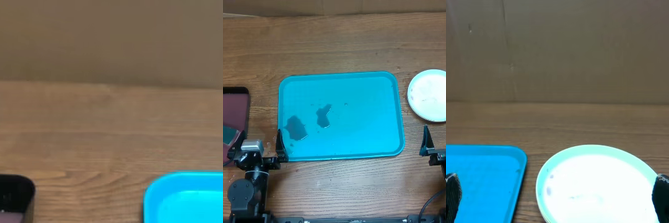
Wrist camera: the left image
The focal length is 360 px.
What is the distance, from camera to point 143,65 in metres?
0.612

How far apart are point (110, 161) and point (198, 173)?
0.105 m

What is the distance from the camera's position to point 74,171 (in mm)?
404

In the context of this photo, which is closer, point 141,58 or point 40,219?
point 40,219

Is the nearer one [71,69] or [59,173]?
[59,173]

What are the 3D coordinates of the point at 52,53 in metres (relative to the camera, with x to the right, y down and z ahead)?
(-0.097, -0.096, 0.627)

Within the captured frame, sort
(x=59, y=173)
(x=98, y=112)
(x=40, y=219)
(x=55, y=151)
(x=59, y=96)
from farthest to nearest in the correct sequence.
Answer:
1. (x=59, y=96)
2. (x=98, y=112)
3. (x=55, y=151)
4. (x=59, y=173)
5. (x=40, y=219)

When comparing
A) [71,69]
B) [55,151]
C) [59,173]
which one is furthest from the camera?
[71,69]

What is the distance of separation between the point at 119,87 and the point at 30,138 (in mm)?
203

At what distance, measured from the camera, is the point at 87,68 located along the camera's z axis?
2.066 feet

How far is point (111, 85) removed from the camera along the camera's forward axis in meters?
0.622

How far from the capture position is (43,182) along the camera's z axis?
15.22 inches

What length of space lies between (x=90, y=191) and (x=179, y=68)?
311 mm

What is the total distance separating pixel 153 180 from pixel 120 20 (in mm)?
293

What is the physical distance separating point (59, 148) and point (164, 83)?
252mm

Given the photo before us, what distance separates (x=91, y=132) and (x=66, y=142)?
0.038 metres

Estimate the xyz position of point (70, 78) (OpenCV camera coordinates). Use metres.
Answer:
(-0.070, -0.057, 0.644)

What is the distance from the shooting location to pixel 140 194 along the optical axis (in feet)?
1.201

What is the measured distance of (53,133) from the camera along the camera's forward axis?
18.84 inches

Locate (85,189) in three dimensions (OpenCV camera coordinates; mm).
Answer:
(-26, 81, 376)

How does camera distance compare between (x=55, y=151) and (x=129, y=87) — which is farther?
(x=129, y=87)

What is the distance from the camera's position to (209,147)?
445 mm

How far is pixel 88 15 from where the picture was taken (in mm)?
585
